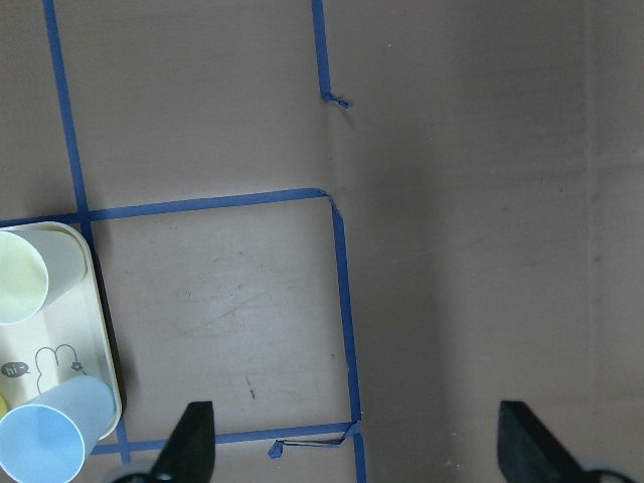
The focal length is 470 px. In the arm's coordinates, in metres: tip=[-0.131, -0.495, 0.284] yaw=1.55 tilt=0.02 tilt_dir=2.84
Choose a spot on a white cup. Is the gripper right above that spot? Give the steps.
White cup: pixel (41, 262)
Where the gripper would land: (338, 273)
Error right in the picture ≈ -0.240 m
Error up in the picture ≈ 0.027 m
Picture right, in the arm's axes = (cos(yaw), sin(yaw)) = (cos(1.55), sin(1.55)) = (0.021, 1.000)
Picture up, in the arm's axes = (-sin(yaw), cos(yaw)) = (-1.000, 0.021)
Move = error right · picture right + error up · picture up = -0.240 · (0.021, 1.000) + 0.027 · (-1.000, 0.021) = (-0.032, -0.239) m
New position = tip + move = (-0.131, -0.495) + (-0.032, -0.239) = (-0.163, -0.734) m
Length of the move = √((-0.032)² + (-0.239)²) = 0.241 m
Lined up (within 0.02 m)? 0.241 ≥ 0.02, so no
